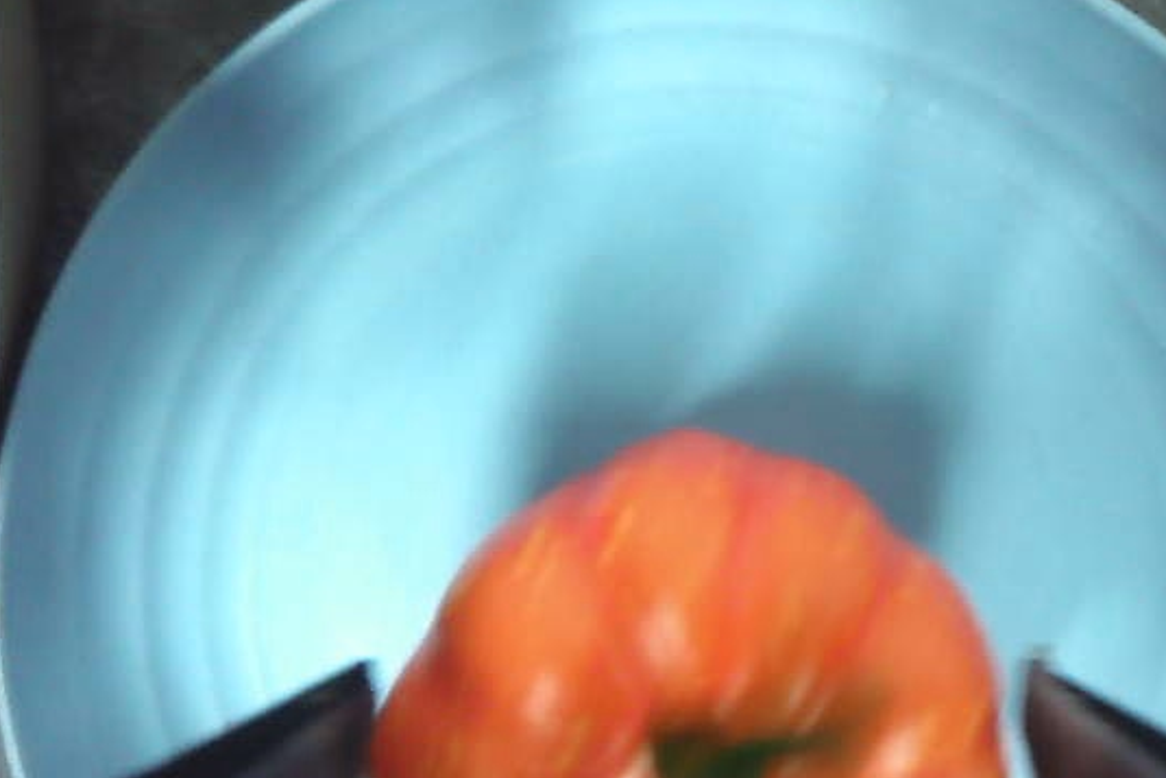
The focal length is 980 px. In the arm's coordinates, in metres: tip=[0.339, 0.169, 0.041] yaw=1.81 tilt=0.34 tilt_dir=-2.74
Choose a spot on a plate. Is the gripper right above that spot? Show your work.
Plate: pixel (938, 236)
Going straight down, the gripper lands at: (701, 686)
Offset right in the image ≈ 0.036 m
Offset up in the image ≈ 0.065 m
Image right, in the arm's axes = (cos(yaw), sin(yaw)) = (cos(1.81), sin(1.81)) = (-0.237, 0.972)
Image up, in the arm's axes = (-sin(yaw), cos(yaw)) = (-0.972, -0.237)
Move = offset right × image right + offset up × image up = 0.036 × (-0.237, 0.972) + 0.065 × (-0.972, -0.237) = (-0.072, 0.020) m
Goal = tip + move = (0.339, 0.169) + (-0.072, 0.020) = (0.267, 0.189) m
Distance to move = √((-0.072)² + 0.020²) = 0.075 m
Lined up (within 0.02 m)? 0.075 ≥ 0.02, so no
